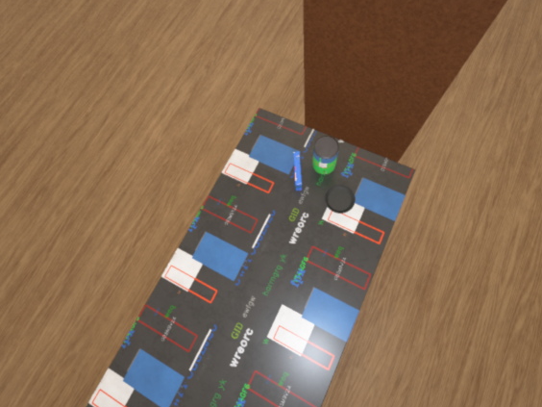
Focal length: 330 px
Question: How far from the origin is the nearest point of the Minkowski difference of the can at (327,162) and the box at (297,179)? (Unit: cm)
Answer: 4

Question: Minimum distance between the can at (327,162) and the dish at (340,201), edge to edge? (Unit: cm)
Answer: 4

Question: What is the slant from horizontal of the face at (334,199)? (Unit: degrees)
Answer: 0

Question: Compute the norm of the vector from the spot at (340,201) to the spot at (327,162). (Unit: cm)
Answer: 13

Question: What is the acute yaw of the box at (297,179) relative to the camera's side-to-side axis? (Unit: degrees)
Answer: 88

